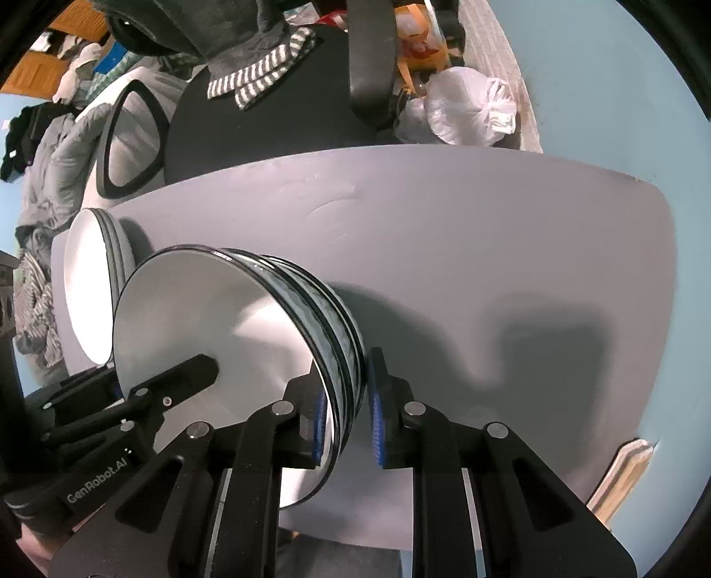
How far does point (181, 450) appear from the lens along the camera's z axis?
0.180 feet

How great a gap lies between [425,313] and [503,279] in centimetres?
5.5

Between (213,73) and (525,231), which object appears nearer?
(525,231)

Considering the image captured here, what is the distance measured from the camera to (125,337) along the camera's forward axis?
99mm

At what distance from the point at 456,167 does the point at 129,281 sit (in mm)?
186

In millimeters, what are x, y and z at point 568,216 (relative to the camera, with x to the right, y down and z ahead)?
(148, -48, 132)

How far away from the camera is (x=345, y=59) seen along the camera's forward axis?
35.3cm

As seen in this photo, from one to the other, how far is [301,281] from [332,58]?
0.475 m

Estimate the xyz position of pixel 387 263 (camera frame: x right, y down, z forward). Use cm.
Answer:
(2.7, -1.6, 16.8)

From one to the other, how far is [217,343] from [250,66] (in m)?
0.534

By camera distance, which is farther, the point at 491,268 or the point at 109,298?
the point at 109,298

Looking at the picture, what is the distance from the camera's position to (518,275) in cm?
14.7

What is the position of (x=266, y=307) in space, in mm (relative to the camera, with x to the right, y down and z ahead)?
(-39, 10, 133)

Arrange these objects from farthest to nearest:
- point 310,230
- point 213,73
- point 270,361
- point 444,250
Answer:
point 213,73, point 310,230, point 444,250, point 270,361

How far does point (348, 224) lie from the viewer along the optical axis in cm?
17.2

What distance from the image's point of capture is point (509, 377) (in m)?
0.155

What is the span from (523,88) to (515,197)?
45.7 cm

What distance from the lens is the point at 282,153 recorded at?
0.411 meters

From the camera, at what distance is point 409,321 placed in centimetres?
16.9

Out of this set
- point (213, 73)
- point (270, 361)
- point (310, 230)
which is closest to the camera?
point (270, 361)

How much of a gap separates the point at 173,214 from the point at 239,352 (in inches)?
6.30

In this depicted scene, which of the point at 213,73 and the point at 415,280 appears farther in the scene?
the point at 213,73

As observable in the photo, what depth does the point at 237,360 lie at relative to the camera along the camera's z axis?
0.139 metres
